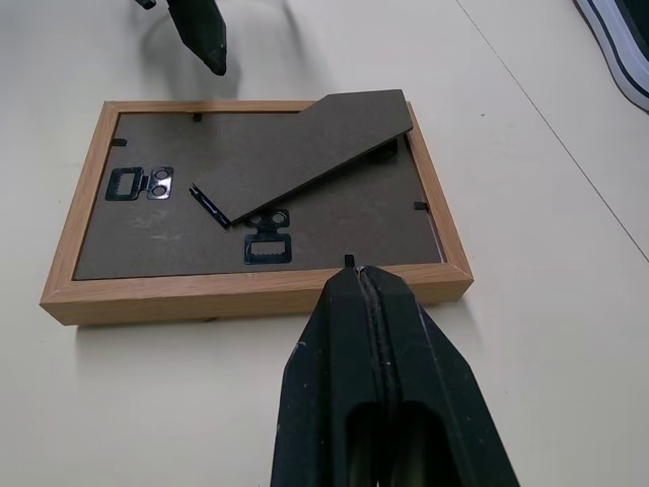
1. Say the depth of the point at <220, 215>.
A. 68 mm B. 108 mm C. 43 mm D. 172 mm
D
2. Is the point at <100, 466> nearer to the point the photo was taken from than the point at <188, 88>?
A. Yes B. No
A
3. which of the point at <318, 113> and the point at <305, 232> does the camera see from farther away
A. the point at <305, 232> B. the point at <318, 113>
B
